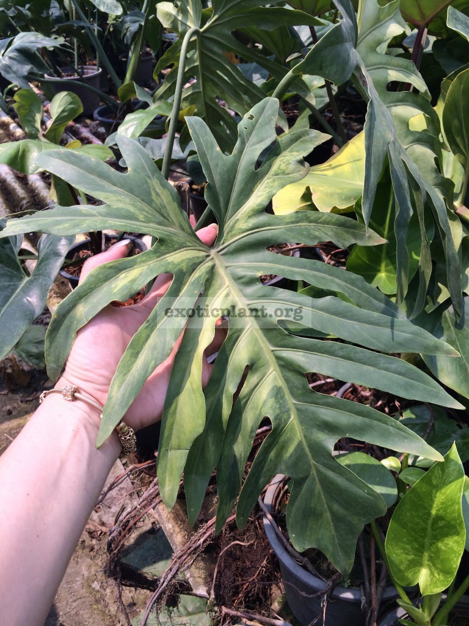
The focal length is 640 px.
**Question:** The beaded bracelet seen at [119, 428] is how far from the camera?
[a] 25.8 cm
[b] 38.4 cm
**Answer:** b

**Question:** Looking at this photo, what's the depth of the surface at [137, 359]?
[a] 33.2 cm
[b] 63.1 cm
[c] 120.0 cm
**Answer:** a

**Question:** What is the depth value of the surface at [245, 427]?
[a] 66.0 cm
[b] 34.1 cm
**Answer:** b

